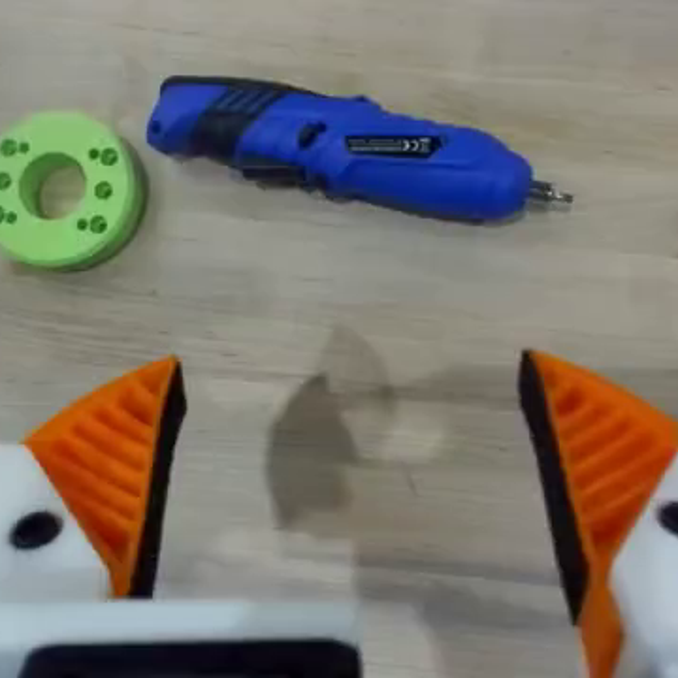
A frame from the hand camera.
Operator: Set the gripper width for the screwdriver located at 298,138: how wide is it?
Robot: Approximately 0.050 meters.
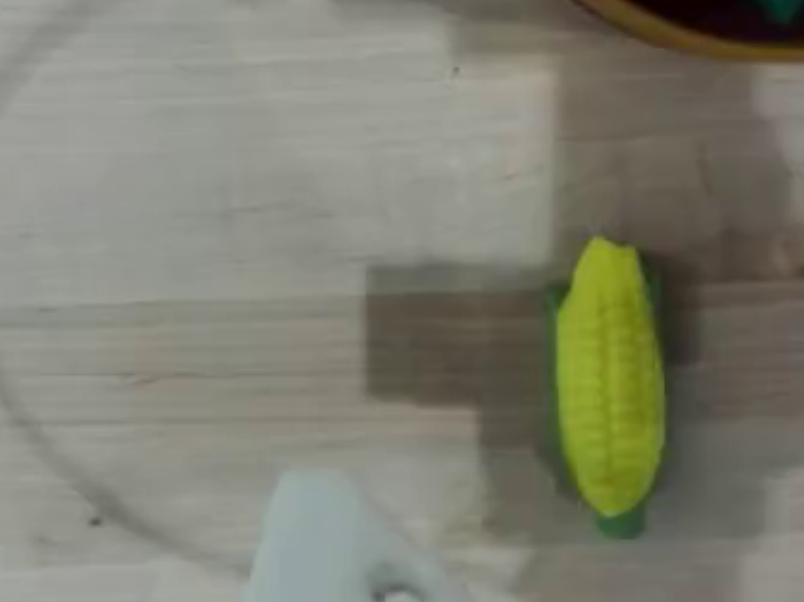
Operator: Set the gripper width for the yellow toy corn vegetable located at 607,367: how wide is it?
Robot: Approximately 0.032 meters.
